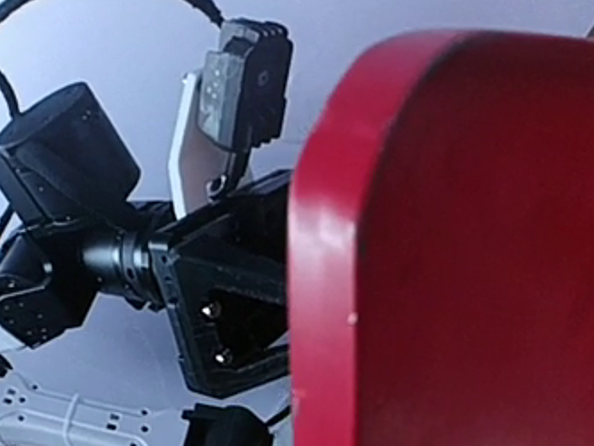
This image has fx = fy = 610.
Q: Could you check if the surface at <486, 163> is closer to the camera than 6 cm?
A. No
B. Yes
A: A
Q: Does the surface at <33, 141> fall at a range of less than 13 cm from the camera?
A. Yes
B. No
A: B
Q: Report the depth value at the surface at <498, 234>.
A. 10.9 cm
B. 5.5 cm
A: A
Q: Tell me the depth offset from the surface at <355, 329> to the surface at <50, 345>.
A. 138.7 cm
B. 65.0 cm
C. 295.6 cm
A: B
Q: What's the z-distance of the surface at <120, 216> from the camera?
A. 47.4 cm
B. 30.4 cm
C. 73.9 cm
A: B
Q: In this picture, how far from the camera is the surface at <49, 173>?
A. 16.9 cm
B. 28.3 cm
A: B
